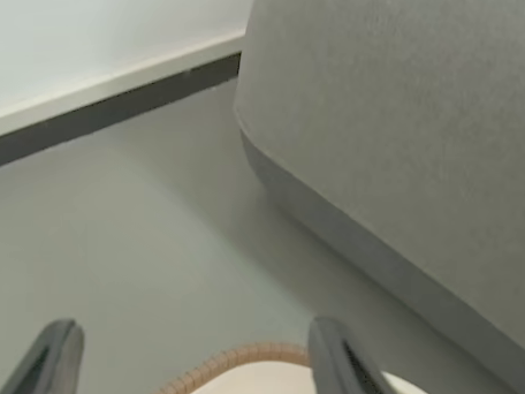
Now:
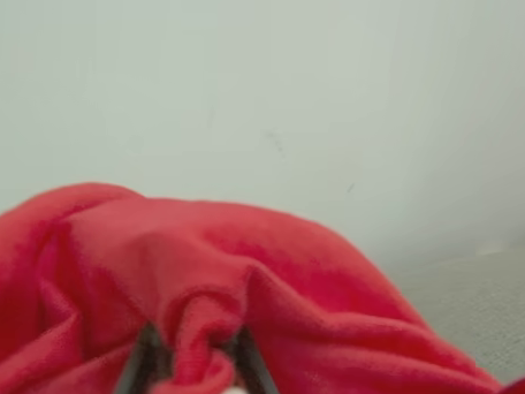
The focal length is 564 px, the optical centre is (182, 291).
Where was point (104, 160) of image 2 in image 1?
out of view
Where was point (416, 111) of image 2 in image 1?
out of view
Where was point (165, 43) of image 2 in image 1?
out of view
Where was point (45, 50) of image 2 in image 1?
out of view
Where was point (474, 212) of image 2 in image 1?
out of view
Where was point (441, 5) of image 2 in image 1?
out of view
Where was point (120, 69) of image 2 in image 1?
out of view
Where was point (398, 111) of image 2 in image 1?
out of view
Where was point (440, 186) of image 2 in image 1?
out of view
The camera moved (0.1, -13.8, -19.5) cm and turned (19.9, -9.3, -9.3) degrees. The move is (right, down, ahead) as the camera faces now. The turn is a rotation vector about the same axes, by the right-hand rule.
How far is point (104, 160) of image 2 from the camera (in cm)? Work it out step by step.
Match in image 1: out of view, so can't triangulate
Depth ≈ 69.1 cm
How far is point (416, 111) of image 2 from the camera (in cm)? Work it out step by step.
Match in image 1: out of view, so can't triangulate
Depth ≈ 87.1 cm
